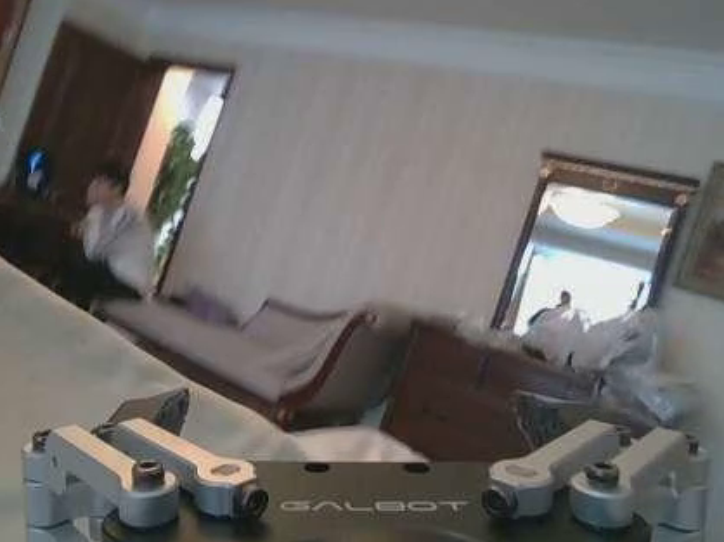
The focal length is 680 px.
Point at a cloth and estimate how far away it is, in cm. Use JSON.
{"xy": [120, 241], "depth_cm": 388.3}
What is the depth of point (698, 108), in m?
3.230
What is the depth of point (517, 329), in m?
3.434
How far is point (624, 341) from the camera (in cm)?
276.7
